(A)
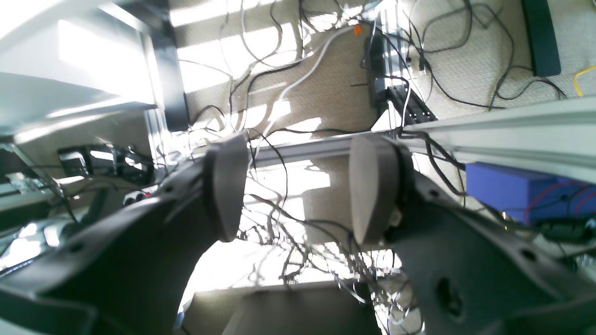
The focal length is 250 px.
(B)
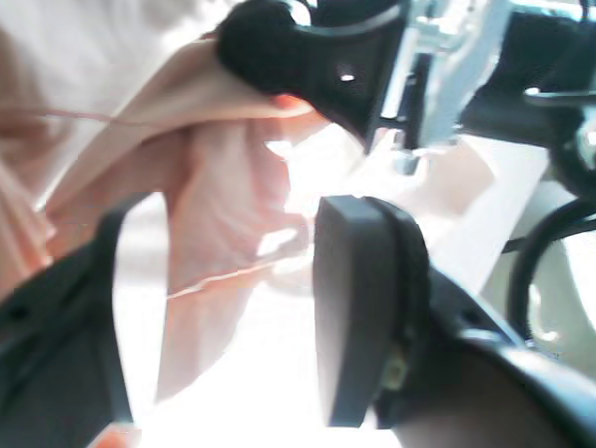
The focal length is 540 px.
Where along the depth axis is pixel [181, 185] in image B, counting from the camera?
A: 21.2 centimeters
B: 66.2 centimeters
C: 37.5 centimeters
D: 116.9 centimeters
A
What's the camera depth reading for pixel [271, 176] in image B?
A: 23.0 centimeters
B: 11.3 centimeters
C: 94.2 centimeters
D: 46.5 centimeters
A
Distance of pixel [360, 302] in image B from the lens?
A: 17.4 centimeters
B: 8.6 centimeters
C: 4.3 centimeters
B
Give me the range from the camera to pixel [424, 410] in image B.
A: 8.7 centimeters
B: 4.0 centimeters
A
